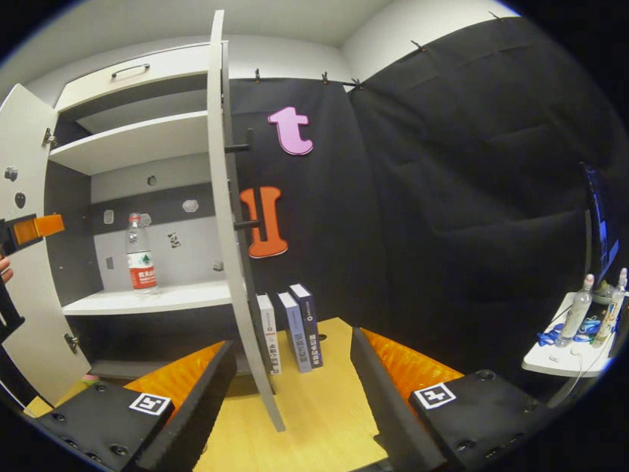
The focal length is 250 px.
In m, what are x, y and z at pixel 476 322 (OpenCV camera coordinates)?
(0.695, 0.403, 0.789)

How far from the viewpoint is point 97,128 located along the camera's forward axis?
47.6 cm

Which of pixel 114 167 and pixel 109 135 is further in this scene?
pixel 114 167

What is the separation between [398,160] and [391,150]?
3.23 inches

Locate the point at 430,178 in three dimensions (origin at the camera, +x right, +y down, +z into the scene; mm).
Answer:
(510, -277, 941)

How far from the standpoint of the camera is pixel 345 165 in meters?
1.14

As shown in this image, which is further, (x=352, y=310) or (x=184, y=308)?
(x=352, y=310)

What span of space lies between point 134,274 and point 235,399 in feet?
1.61

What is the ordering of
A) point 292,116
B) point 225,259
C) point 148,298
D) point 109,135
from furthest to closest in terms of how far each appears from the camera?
point 292,116 → point 148,298 → point 109,135 → point 225,259

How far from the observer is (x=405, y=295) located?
1.12m

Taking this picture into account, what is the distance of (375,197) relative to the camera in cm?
118.7

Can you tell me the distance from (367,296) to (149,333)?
39.53 inches

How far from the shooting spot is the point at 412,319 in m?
1.09

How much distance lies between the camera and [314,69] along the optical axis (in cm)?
131.9

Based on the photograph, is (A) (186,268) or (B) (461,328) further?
(B) (461,328)

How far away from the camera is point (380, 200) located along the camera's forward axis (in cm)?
120.0

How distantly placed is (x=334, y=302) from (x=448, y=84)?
125.1 cm

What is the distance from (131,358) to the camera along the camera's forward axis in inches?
18.86

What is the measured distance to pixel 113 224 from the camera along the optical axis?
61.3 cm

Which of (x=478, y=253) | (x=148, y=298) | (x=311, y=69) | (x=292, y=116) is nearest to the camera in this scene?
(x=148, y=298)

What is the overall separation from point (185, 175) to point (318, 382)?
897 millimetres

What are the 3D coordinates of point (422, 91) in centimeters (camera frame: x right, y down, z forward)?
(51.7, -72.9, 83.2)

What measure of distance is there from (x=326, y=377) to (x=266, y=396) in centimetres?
53.2
